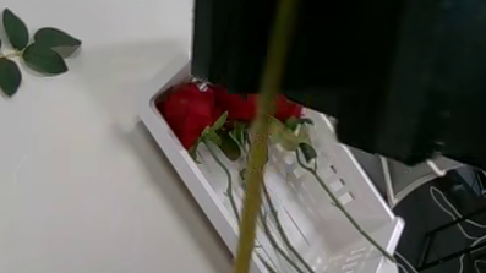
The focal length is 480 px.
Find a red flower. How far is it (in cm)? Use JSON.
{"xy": [189, 112], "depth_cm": 58.2}
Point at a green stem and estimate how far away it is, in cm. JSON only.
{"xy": [336, 201], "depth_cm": 75.7}
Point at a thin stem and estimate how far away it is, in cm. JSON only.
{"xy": [278, 223], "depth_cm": 69.5}
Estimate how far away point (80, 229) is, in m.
0.475
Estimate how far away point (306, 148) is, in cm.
67.8
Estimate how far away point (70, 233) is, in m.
0.465
